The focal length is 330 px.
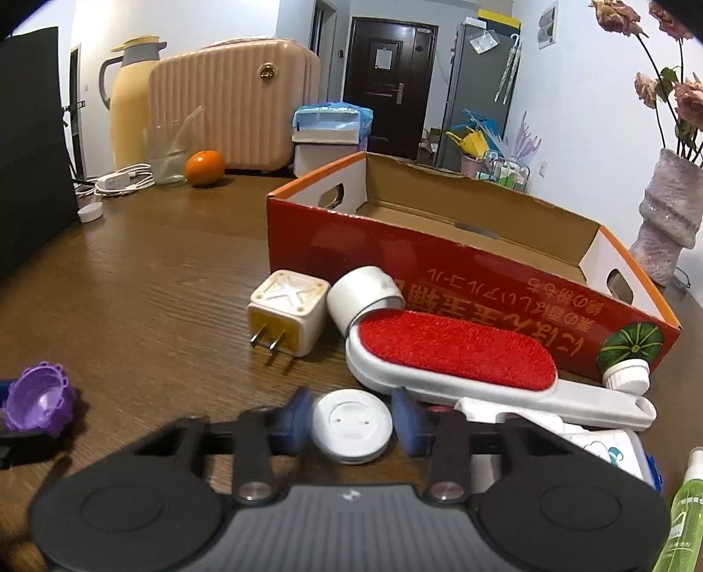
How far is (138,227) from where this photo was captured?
0.322 m

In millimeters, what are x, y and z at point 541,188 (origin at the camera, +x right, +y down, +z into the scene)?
(1042, -715, 1495)

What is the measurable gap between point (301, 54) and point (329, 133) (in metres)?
0.148

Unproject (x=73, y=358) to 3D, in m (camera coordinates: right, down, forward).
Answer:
(-0.196, 0.028, 0.165)

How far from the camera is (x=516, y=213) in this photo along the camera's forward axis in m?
0.355

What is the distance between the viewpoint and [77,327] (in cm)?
18.8

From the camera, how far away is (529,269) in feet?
0.580

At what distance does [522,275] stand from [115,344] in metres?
0.272

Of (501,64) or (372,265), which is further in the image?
(501,64)

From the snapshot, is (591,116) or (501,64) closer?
(591,116)

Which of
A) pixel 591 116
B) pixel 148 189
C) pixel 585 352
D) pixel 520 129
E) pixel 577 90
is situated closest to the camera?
pixel 585 352

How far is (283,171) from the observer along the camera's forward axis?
1.699ft

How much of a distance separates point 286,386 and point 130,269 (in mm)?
203

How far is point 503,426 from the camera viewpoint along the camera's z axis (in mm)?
85

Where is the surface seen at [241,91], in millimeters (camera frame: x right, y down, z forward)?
(-174, -353, 399)

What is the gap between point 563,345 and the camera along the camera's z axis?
197 mm

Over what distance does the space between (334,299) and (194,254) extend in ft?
0.567

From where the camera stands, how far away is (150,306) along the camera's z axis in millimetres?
216

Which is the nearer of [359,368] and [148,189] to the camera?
[359,368]

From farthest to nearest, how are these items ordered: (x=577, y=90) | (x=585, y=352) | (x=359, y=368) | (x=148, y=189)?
1. (x=577, y=90)
2. (x=148, y=189)
3. (x=585, y=352)
4. (x=359, y=368)

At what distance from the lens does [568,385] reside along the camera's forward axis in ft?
0.550

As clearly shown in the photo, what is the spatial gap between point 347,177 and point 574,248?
0.301m

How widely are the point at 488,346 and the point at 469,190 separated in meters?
0.259
